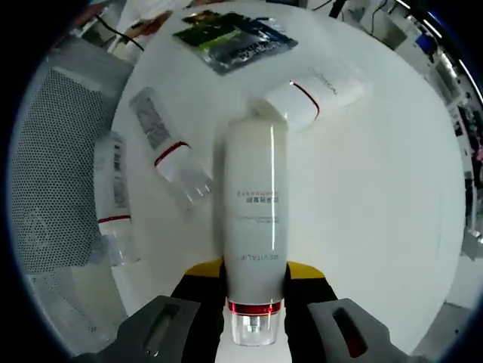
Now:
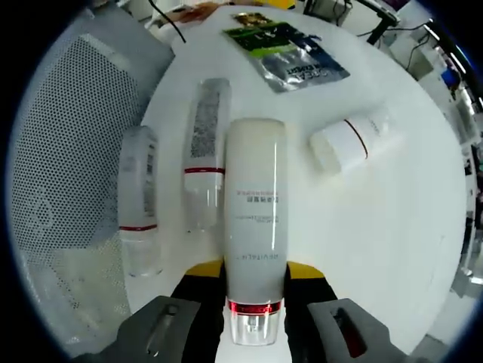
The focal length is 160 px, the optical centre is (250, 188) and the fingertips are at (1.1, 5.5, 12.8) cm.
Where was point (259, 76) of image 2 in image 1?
[205, 65]
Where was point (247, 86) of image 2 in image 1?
[195, 77]
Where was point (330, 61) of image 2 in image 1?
[277, 36]
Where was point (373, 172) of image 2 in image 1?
[331, 131]
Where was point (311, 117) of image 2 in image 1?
[257, 89]
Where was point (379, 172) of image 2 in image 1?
[338, 129]
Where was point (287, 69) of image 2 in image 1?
[230, 52]
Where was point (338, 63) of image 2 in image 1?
[285, 36]
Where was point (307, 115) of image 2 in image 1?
[253, 87]
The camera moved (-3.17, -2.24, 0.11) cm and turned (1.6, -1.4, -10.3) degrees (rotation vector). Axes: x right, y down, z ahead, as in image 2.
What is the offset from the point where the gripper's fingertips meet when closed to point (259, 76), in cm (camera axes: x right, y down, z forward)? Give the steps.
Same point in image 1: (205, 65)
Lens distortion: too large to triangulate
Depth by eye ≈ 14.1 cm
Right of the camera ≈ 0.9 cm
Down from the camera ≈ -11.9 cm
From the fingertips = (right, down, depth) - fingertips = (0.9, -11.9, 14.1) - (1.1, 5.5, 12.8) = (-0.2, -17.4, 1.3) cm
Would the fingertips close on that exact spot? no
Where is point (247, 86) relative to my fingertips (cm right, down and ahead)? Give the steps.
Same point in image 1: (195, 77)
Lens distortion: too large to triangulate
Depth by eye ≈ 13.8 cm
Right of the camera ≈ -0.3 cm
Down from the camera ≈ -10.3 cm
From the fingertips = (right, down, depth) - fingertips = (-0.3, -10.3, 13.8) - (1.1, 5.5, 12.8) = (-1.4, -15.8, 1.0) cm
Would the fingertips close on that exact spot? no
